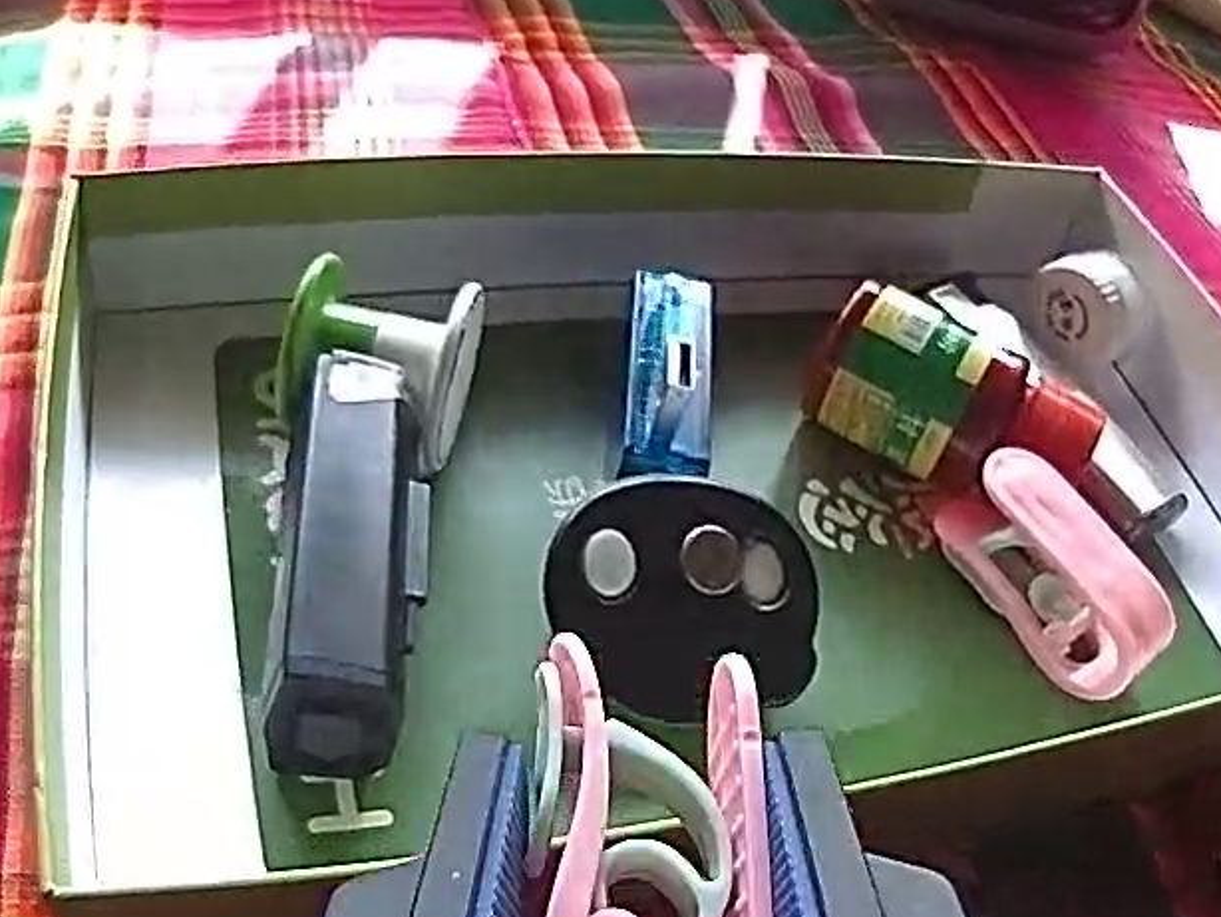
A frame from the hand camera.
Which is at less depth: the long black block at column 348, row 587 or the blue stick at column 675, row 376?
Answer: The long black block.
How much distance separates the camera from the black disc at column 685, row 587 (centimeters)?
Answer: 19.6 cm.
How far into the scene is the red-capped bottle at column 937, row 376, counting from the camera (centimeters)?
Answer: 23.0 cm.
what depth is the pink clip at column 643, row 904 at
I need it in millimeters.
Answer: 120 mm.
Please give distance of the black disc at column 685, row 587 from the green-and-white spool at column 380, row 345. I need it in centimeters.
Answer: 6.8 cm.
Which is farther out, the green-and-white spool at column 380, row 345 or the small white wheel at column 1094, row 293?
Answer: The small white wheel.
